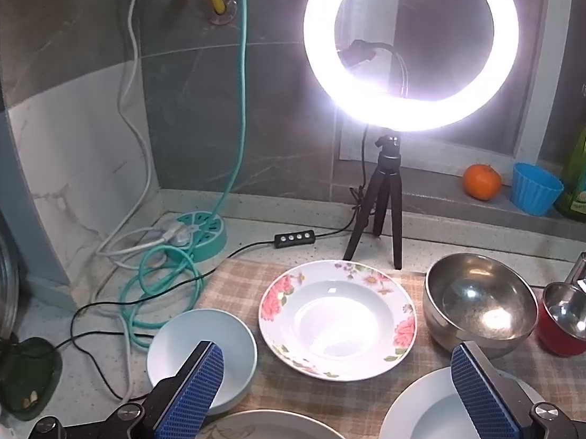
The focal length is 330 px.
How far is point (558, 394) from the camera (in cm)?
31.1
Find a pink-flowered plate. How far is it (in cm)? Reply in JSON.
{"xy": [338, 320], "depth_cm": 38.9}
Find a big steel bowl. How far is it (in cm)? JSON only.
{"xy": [474, 299], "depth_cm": 39.0}
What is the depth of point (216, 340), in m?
0.311
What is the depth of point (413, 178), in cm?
60.7
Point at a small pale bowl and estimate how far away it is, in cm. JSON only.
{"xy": [177, 339], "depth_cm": 29.6}
